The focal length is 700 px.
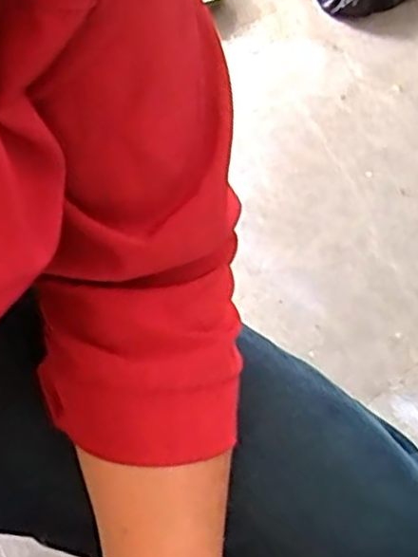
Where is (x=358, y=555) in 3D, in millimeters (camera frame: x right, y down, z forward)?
(74, 137, 348)

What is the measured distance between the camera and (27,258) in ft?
0.857

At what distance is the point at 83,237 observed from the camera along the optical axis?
0.309 metres

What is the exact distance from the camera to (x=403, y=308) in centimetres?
110.4

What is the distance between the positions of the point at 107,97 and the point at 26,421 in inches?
7.77

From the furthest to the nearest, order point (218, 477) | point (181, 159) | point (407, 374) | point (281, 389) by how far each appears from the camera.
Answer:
point (407, 374) → point (281, 389) → point (218, 477) → point (181, 159)

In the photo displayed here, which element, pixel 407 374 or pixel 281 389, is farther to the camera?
pixel 407 374

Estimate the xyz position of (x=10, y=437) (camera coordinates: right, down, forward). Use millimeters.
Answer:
(-109, 88, 391)

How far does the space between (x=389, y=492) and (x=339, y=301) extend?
0.731m

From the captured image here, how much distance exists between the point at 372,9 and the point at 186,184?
1359 mm

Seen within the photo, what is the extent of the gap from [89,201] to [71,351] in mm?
82

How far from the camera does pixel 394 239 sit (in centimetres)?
118.2

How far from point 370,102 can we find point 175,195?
45.05 inches

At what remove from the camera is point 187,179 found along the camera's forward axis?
310 millimetres

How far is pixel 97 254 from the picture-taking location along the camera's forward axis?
31.4 cm

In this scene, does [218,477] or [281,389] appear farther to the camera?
[281,389]

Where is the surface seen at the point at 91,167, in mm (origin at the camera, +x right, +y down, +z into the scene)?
(-49, -46, 292)

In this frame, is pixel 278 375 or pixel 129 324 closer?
pixel 129 324

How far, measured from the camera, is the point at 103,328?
33.2cm

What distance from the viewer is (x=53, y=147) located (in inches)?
10.54

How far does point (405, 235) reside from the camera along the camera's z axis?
3.863 feet

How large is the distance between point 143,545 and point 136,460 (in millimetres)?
37

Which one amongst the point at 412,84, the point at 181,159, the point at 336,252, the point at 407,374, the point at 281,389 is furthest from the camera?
the point at 412,84
